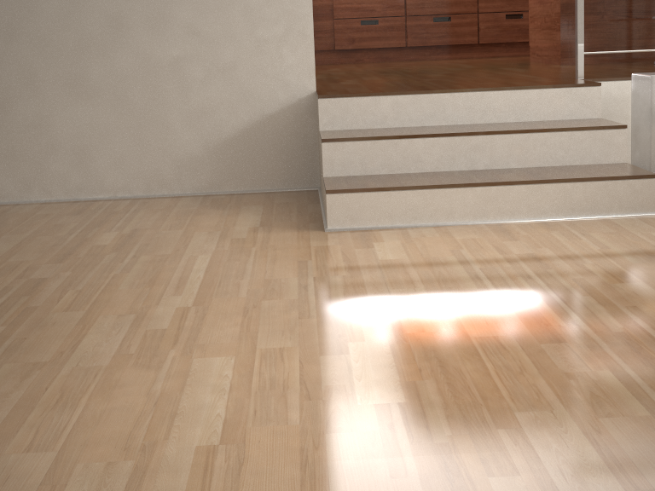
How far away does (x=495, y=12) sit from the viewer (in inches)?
241

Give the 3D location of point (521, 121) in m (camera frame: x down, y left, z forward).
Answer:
(-0.52, -0.82, 3.14)

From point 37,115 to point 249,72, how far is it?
97cm

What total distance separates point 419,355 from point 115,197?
6.95 ft

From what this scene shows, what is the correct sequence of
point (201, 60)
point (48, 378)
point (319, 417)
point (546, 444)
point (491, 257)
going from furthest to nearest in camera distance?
point (201, 60), point (491, 257), point (48, 378), point (319, 417), point (546, 444)

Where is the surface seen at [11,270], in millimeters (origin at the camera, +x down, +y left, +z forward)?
(77, 1004, 2405)

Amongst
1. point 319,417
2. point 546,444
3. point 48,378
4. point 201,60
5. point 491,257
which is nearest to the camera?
point 546,444

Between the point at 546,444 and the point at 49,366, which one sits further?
the point at 49,366

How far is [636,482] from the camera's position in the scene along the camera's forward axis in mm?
1226

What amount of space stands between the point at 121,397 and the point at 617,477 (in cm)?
92

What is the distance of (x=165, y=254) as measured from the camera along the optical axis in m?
2.51

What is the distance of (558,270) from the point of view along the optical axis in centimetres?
220

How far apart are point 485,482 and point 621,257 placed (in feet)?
4.17

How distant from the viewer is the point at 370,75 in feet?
14.3

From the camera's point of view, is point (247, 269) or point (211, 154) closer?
point (247, 269)

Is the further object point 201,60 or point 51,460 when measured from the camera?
point 201,60

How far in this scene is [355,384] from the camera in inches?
61.9

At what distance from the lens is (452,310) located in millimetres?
1933

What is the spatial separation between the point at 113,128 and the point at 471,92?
1591 mm

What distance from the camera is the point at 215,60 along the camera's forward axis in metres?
3.25

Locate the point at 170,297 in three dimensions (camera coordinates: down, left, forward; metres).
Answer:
(0.14, 0.43, 2.10)

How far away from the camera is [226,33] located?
127 inches

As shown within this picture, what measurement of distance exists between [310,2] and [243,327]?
184 centimetres
